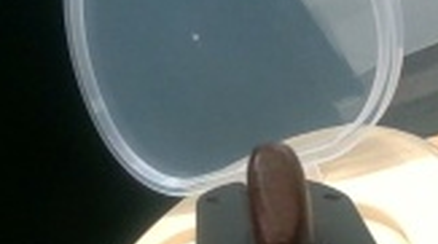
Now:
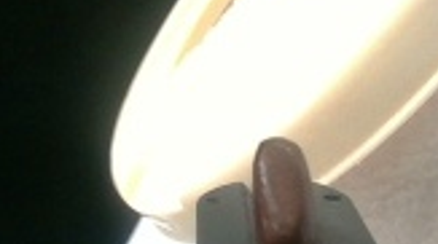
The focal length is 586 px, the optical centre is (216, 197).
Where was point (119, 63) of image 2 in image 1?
[24, 215]
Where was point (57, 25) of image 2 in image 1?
out of view
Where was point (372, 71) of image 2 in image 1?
out of view
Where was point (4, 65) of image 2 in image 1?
out of view
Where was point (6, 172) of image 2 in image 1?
out of view
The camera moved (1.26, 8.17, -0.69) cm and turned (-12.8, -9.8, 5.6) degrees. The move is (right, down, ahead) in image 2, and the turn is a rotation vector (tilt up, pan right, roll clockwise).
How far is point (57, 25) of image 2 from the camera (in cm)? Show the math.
Match in image 1: out of view, so can't triangulate
Estimated depth ≈ 123.5 cm
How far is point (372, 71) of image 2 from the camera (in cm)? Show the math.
Match in image 1: out of view, so can't triangulate
Estimated depth ≈ 13.3 cm
